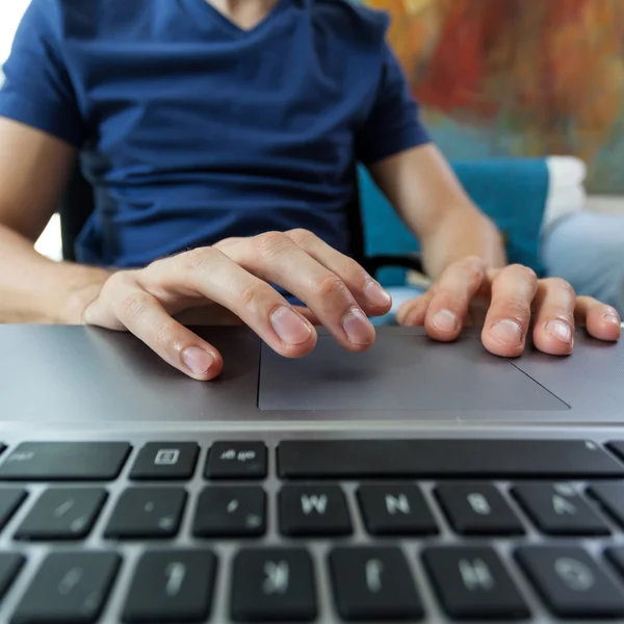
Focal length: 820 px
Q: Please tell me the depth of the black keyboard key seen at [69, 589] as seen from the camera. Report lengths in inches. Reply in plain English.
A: The z-distance from the camera to the black keyboard key seen at [69, 589] is 4.6 inches.
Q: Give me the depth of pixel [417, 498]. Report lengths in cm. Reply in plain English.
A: From the lens, pixel [417, 498] is about 13.1 centimeters away.
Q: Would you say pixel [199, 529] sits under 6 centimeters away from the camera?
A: no
